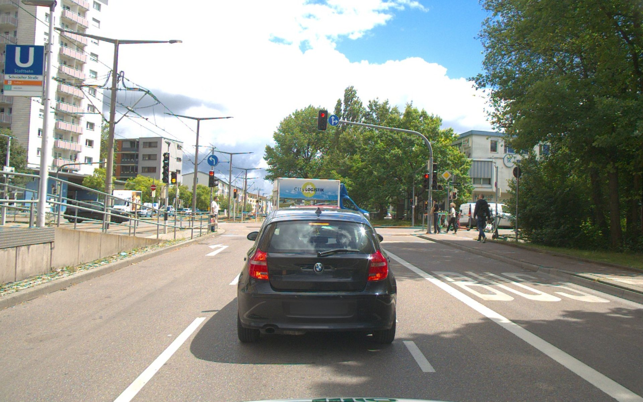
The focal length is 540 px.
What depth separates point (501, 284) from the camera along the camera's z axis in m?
10.7

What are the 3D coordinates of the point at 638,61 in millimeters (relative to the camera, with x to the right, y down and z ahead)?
(8784, -3667, 15238)

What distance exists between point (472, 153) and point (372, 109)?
51.1 ft

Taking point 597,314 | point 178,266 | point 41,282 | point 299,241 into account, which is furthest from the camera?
point 178,266

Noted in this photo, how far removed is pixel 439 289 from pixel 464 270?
322cm

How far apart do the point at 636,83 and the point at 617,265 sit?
8.06 m

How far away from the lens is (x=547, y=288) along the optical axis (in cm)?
1020

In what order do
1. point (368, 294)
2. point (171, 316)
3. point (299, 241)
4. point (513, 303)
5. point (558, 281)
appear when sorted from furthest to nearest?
1. point (558, 281)
2. point (513, 303)
3. point (171, 316)
4. point (299, 241)
5. point (368, 294)

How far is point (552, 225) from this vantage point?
20.7m

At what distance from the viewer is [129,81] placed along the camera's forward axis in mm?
25673

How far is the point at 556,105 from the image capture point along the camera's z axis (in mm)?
14266

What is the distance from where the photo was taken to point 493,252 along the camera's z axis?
16931 mm

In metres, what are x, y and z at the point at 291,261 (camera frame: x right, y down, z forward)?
(-0.35, 0.60, 5.31)

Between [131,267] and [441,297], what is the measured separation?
724 cm

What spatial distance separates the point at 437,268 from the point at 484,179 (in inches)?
2042

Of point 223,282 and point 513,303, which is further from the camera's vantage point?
point 223,282

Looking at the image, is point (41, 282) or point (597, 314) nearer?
point (597, 314)

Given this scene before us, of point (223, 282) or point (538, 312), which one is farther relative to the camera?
point (223, 282)

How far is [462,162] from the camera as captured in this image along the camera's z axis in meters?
58.9

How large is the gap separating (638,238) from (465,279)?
1134 centimetres

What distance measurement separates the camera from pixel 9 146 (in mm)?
60622

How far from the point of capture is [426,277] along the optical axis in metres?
11.4

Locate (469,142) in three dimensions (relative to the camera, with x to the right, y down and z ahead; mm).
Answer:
(16721, -6129, 63277)
